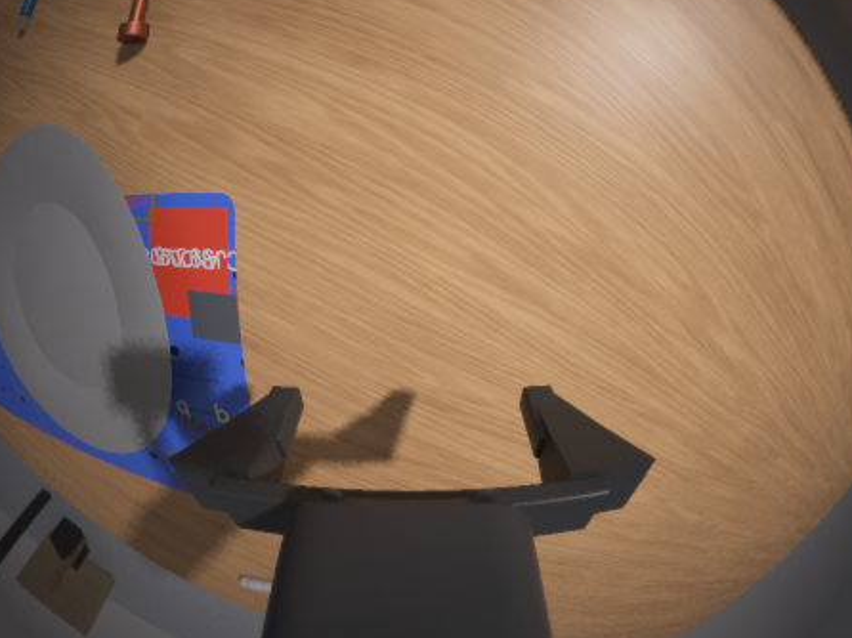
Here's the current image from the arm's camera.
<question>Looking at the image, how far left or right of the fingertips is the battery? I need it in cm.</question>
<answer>16.5 centimetres to the left.</answer>
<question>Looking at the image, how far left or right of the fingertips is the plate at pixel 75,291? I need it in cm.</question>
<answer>23.3 centimetres to the left.</answer>
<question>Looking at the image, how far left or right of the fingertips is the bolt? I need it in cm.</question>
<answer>14.6 centimetres to the left.</answer>
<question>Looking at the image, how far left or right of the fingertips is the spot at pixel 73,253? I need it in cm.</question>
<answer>22.5 centimetres to the left.</answer>
